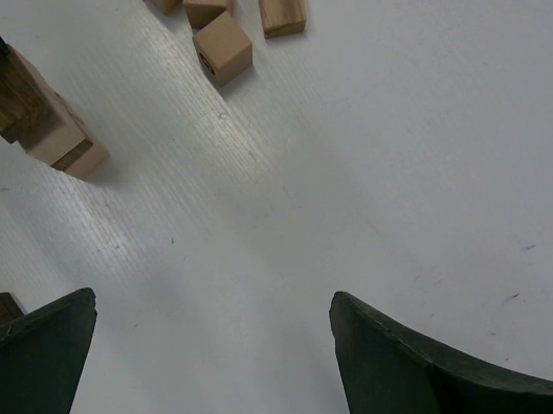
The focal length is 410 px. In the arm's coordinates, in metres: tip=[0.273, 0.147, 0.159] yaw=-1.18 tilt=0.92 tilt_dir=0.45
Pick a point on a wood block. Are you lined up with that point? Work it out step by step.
Wood block: pixel (223, 46)
Spot straight below the gripper: (237, 282)
Error right in the picture ≈ -0.008 m
Error up in the picture ≈ 0.158 m
Picture right, in the arm's axes = (cos(yaw), sin(yaw)) = (cos(-1.18), sin(-1.18)) = (0.381, -0.925)
Picture up, in the arm's axes = (-sin(yaw), cos(yaw)) = (0.925, 0.381)
Move = error right × picture right + error up × picture up = -0.008 × (0.381, -0.925) + 0.158 × (0.925, 0.381) = (0.143, 0.068) m
Goal = tip + move = (0.273, 0.147) + (0.143, 0.068) = (0.416, 0.215) m
Length of the move = √(0.143² + 0.068²) = 0.158 m
Lined up (within 0.02 m)? 0.158 ≥ 0.02, so no
